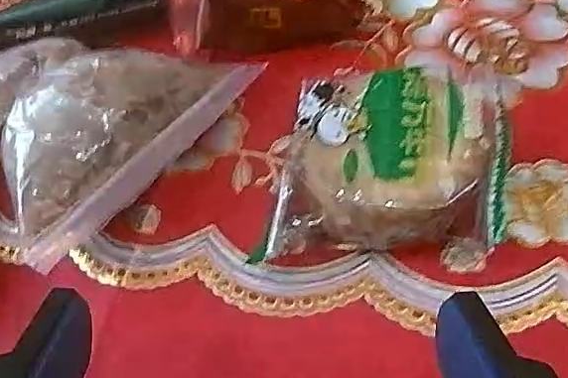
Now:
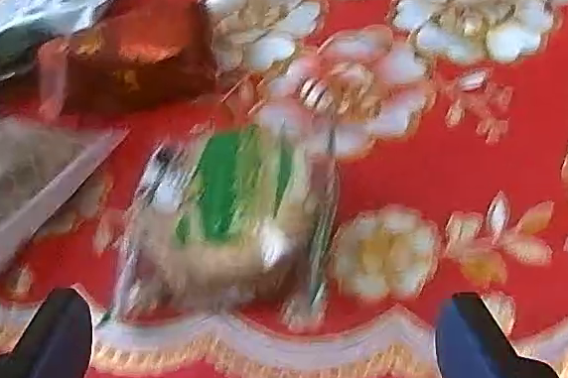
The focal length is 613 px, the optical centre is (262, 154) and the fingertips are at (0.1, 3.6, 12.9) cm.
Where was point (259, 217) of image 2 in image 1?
[434, 153]
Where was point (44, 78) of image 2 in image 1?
[176, 12]
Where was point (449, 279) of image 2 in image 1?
out of view
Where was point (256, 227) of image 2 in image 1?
[431, 163]
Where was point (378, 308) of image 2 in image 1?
[540, 255]
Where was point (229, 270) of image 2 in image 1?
[402, 206]
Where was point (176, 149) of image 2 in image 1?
[337, 84]
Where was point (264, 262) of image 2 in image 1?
[443, 198]
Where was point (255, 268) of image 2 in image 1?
[431, 204]
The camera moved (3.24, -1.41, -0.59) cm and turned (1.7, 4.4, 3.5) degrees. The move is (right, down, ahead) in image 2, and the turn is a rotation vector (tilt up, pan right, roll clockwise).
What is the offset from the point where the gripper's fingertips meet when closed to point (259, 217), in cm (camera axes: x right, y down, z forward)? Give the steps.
In image 1: (434, 153)
Lens distortion: small
Corrected for the turn = (434, 153) rotated by (-1.7, -4.4, -3.5) degrees = (384, 162)
Disparity in x = 384 - 259 = 125 px
Pixels from centre = 384 - 262 = 122 px
Depth = (focal length × move right - pixels from centre × move ahead) / disparity = (613 × 3.24 - 122 × (-0.59)) / 125 = (1986.12 - (-71.98)) / 125 = 2058.1 / 125 = 16.5 cm
Right of the camera = (x - centre x) × depth / focal length = (259 - 262) × 16.5 / 613 = -0.1 cm
Down from the camera = (y - centre y) × depth / focal length = (217 - 154) × 16.5 / 613 = 1.7 cm
From the fingertips = (right, down, depth) - fingertips = (-0.1, 1.7, 16.5) - (0.1, 3.6, 12.9) = (-0.2, -1.9, 3.6) cm
Between the fingers? no
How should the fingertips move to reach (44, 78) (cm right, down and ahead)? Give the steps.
In image 1: (176, 12)
Lens distortion: too large to triangulate
Estimated depth ≈ 22.7 cm
Right of the camera ≈ -8.5 cm
Down from the camera ≈ -2.9 cm
From the fingertips = (right, down, depth) - fingertips = (-8.5, -2.9, 22.7) - (0.1, 3.6, 12.9) = (-8.6, -6.5, 9.8) cm
Between the fingers? no
